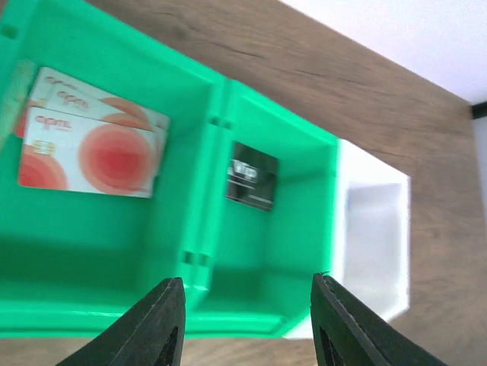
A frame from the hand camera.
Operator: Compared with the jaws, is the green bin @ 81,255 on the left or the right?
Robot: left
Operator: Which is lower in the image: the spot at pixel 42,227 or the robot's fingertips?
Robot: the robot's fingertips
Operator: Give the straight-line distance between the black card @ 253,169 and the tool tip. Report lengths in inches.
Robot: 8.1 in
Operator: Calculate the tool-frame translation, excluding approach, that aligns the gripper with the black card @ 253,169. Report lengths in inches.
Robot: right by 0.2 in and down by 1.5 in
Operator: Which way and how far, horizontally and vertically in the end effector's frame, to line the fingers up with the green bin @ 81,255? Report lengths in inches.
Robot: left by 4.6 in and down by 2.4 in
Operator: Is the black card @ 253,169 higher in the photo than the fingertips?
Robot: yes
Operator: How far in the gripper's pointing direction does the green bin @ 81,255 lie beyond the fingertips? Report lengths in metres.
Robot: 0.097 m
